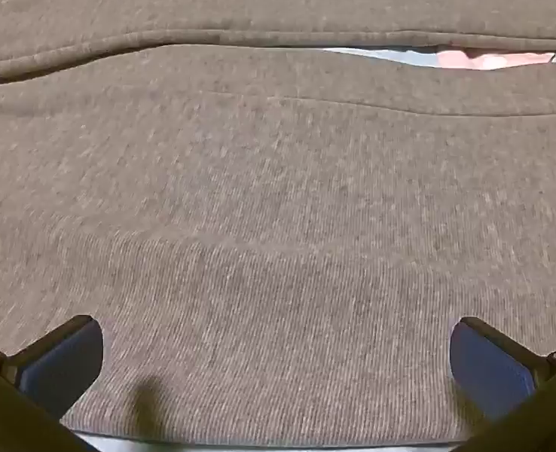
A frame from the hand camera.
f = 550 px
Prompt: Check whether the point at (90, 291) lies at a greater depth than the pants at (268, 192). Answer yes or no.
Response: No.

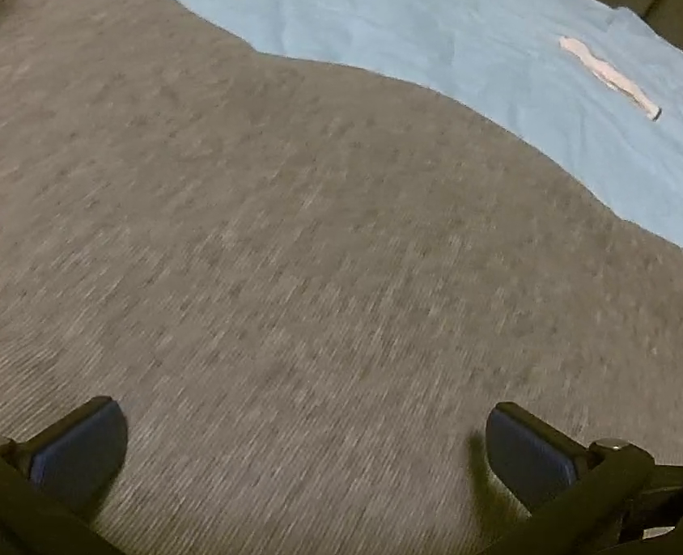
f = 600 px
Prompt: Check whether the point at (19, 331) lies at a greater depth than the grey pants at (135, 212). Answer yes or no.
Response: No.

